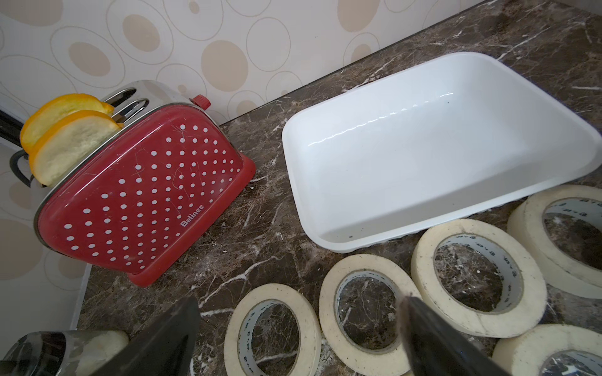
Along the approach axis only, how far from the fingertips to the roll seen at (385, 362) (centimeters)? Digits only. 5.3
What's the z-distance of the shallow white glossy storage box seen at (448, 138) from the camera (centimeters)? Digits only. 35.6
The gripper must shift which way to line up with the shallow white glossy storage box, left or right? right
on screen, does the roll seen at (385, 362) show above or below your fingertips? below
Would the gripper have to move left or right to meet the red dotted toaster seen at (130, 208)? left
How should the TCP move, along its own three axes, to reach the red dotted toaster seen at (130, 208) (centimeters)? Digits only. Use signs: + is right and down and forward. [-22.2, 6.0, 17.6]
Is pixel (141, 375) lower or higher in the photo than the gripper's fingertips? lower
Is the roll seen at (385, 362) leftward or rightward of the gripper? right
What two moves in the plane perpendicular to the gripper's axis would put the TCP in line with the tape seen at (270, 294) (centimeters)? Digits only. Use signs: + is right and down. [-3.7, 15.2]
